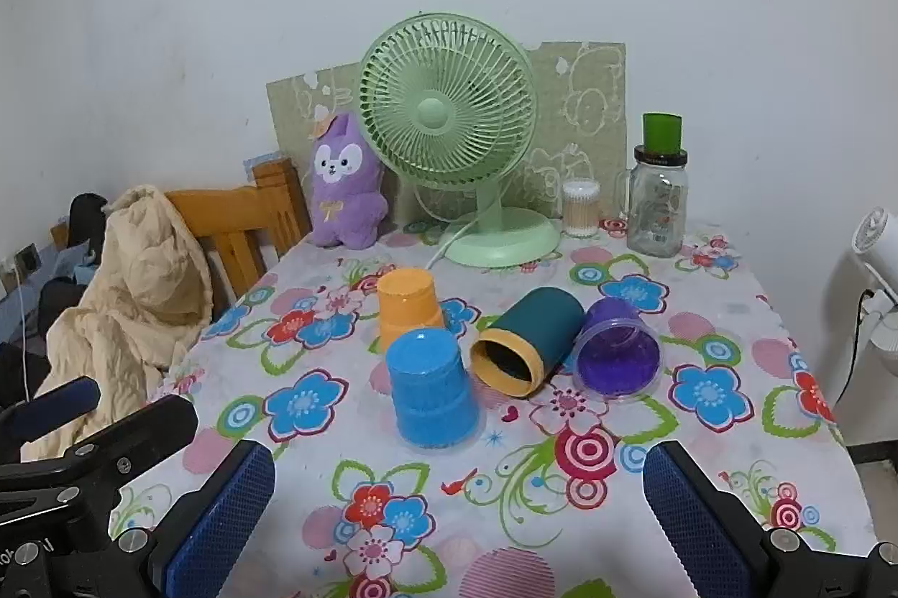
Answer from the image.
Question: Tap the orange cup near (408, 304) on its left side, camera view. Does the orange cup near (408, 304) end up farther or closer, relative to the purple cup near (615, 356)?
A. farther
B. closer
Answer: B

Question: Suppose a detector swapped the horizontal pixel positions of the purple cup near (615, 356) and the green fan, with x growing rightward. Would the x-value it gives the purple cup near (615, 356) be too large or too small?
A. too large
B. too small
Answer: B

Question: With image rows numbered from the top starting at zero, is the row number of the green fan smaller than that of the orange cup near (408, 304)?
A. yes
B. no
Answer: A

